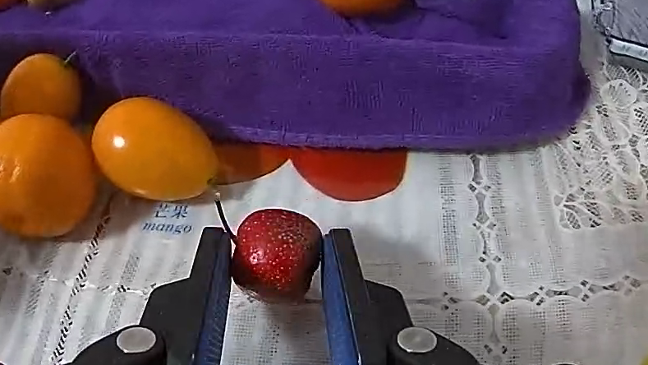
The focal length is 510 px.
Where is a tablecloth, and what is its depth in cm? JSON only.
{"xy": [554, 261], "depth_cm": 12.4}
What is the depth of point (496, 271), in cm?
12.7
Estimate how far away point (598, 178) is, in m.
0.140
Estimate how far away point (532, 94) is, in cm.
13.6
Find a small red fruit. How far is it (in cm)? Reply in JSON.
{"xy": [276, 259], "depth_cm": 11.1}
